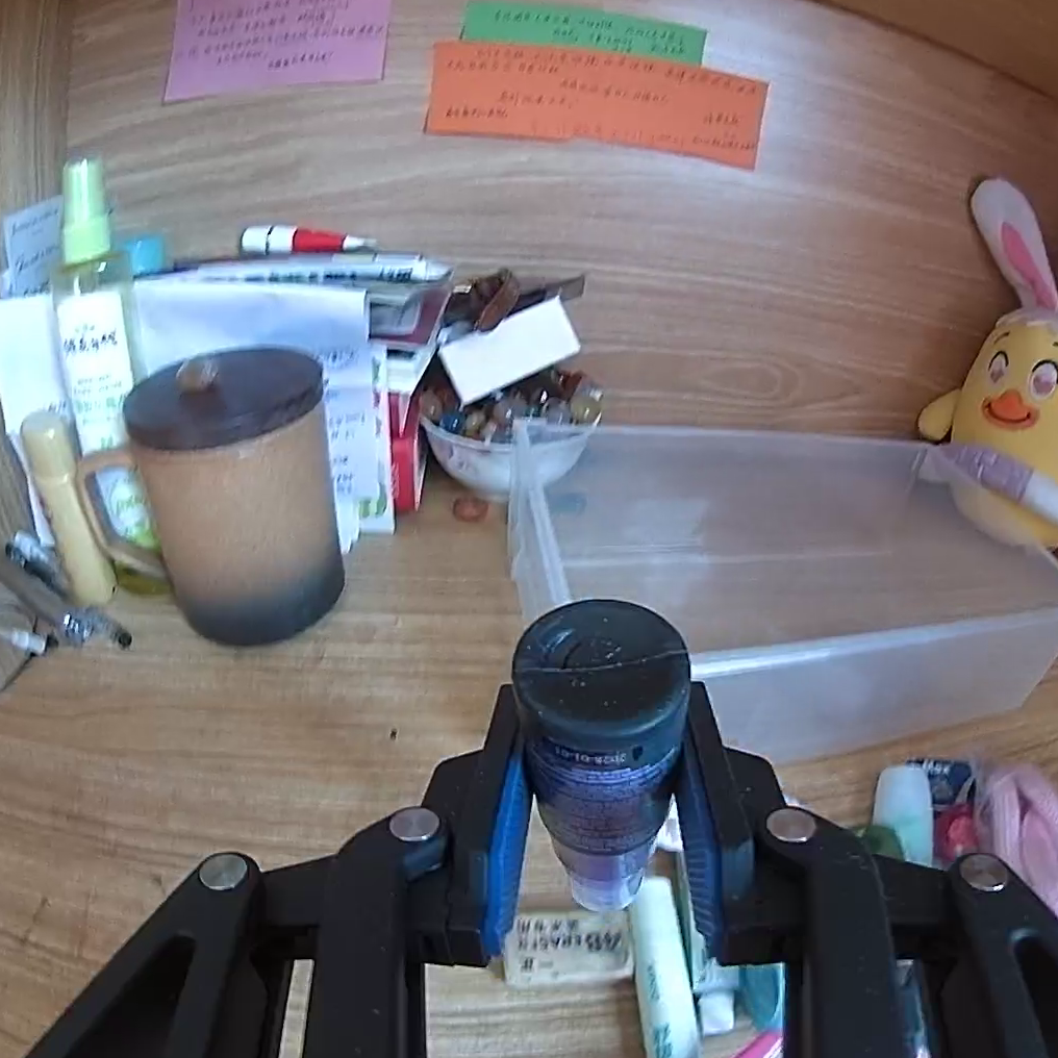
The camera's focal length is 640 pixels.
[request] If the brown mug were pushed to the left in the image, would it end up nearer the photo's centre?
[reply] no
[request] Does nudging the black cap near column 602, row 676 on its right side, as the camera sees it, move it farther or closer, relative to the yellow chick plush?
[reply] farther
[request] Is this statement false or true: the black cap near column 602, row 676 is not to the right of the yellow chick plush?
[reply] true
[request] Which side edge, left or right, would the brown mug leave the frame through if it took the shortest horizontal path out?
[reply] left
[request] With only the camera's flash lighting them and equally reflective surfaces, which should I tell someone will look dimmer, the black cap near column 602, row 676 or the yellow chick plush?
[reply] the yellow chick plush
